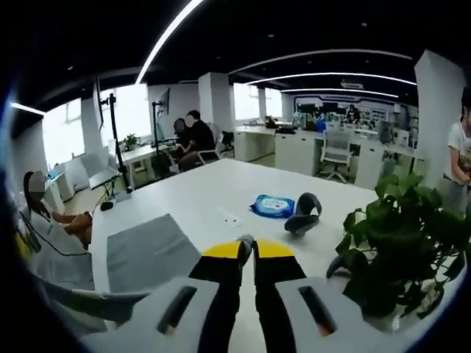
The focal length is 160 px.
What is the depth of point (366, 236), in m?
0.220
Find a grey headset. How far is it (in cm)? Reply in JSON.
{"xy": [302, 220], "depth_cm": 42.5}
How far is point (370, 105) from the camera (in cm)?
440.6
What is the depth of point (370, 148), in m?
1.757
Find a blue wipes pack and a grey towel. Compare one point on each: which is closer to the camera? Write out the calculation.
Blue wipes pack: at (268, 206), depth: about 62.6 cm
Grey towel: at (151, 253), depth: about 40.7 cm
Comparison: 40.7 < 62.6
Closer to the camera: grey towel
